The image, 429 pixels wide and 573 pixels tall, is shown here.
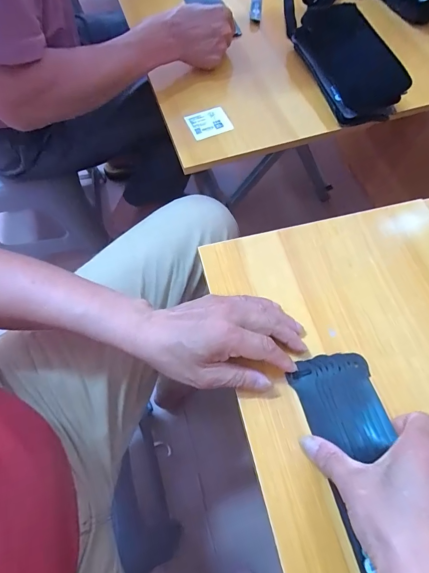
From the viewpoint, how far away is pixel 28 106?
0.401 metres

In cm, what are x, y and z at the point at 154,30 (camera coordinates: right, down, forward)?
(-8.2, -35.2, 43.0)

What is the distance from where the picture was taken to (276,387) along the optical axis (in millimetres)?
341

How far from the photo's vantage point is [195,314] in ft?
1.054

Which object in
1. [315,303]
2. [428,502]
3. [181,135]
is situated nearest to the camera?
[428,502]

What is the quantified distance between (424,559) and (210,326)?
0.196 metres

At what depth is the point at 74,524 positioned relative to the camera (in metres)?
0.317

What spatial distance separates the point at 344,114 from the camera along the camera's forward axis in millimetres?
457

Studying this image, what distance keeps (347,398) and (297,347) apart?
65 millimetres

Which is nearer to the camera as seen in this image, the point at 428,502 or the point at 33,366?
the point at 428,502

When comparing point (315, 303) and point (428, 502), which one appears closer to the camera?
point (428, 502)

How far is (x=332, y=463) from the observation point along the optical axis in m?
0.294

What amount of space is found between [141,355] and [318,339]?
18.3 cm

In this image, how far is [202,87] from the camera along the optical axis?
1.702 ft

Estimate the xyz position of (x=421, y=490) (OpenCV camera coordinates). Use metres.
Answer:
(0.137, 0.133, 0.240)

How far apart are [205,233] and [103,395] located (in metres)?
0.230

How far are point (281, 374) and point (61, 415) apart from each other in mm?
257

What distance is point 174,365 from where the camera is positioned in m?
0.309

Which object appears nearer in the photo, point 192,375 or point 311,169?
point 192,375

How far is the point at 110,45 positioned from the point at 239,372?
437 mm

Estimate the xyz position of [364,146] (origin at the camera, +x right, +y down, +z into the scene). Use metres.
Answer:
(0.390, -0.366, 0.847)

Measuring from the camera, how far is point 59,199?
73.6 cm

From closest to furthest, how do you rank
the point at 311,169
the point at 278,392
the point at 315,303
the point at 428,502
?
the point at 428,502 → the point at 278,392 → the point at 315,303 → the point at 311,169
